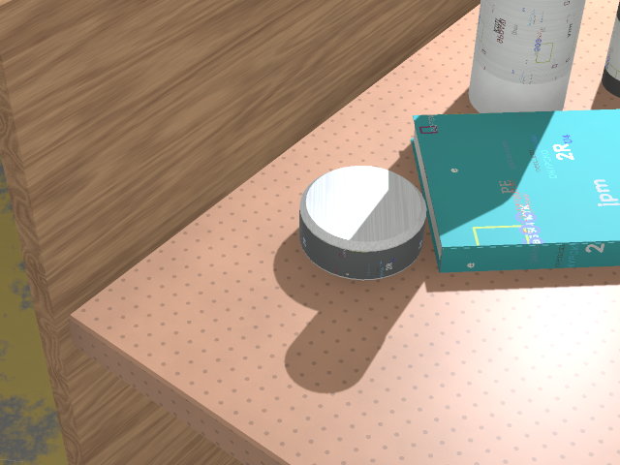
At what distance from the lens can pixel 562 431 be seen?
66.5 cm

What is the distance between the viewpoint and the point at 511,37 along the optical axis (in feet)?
2.720

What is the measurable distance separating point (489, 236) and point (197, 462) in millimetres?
358

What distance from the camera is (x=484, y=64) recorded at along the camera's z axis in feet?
2.827

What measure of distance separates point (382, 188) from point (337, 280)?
71 millimetres

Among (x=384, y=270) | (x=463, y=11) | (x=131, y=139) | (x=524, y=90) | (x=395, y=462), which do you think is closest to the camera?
(x=395, y=462)

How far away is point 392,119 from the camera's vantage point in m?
0.883

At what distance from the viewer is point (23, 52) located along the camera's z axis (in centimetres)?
59.4

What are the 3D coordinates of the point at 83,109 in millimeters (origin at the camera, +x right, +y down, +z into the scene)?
(-130, -70, 651)

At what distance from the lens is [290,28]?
2.572 feet

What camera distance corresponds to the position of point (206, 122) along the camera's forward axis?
75.4 centimetres

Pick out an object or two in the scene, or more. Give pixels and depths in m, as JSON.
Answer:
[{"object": "can", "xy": [362, 223], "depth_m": 0.743}]

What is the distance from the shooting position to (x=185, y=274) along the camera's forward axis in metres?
0.756

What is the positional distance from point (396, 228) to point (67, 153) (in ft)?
0.716

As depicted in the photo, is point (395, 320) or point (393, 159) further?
point (393, 159)

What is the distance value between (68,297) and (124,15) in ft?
0.614

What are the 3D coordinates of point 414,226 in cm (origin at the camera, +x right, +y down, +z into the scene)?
(6.8, -0.4, 74.3)
